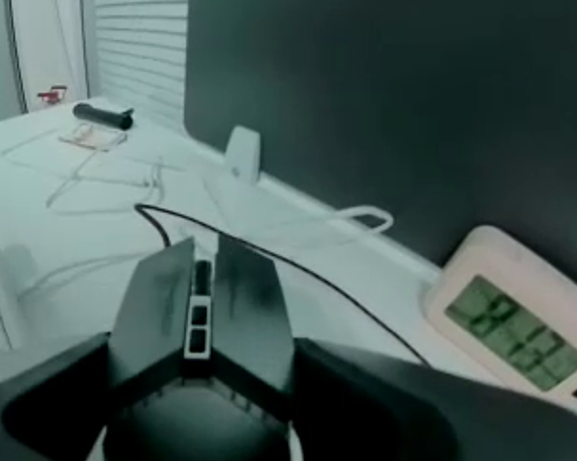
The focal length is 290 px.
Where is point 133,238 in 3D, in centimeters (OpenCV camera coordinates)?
(-12.5, 0.9, 21.1)

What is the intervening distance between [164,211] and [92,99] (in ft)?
1.400

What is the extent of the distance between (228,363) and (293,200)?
0.228 meters

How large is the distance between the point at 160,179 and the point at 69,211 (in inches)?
4.07

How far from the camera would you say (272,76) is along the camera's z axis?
244 mm

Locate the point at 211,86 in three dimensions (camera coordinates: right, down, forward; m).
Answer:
(-0.079, -0.160, 0.283)

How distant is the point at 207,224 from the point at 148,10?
36.8cm

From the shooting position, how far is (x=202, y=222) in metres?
0.246

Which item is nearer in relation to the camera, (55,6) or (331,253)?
(331,253)

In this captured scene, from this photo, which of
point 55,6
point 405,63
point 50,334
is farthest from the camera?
point 55,6

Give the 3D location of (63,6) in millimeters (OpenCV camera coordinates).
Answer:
(-1122, -1207, 922)

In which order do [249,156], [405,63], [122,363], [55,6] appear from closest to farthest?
[122,363] < [405,63] < [249,156] < [55,6]

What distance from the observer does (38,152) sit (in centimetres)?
26.3

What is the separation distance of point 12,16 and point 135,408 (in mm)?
1548

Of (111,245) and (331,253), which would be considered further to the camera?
(331,253)

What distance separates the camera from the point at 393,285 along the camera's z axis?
9.78 inches

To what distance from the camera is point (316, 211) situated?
0.299 meters

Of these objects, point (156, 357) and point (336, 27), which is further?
point (336, 27)

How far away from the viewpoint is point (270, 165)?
0.296 m

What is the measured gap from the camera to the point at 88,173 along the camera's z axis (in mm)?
258

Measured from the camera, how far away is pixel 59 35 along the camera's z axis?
100.9 centimetres

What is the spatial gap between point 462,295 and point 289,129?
196 mm

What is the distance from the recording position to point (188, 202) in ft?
0.866
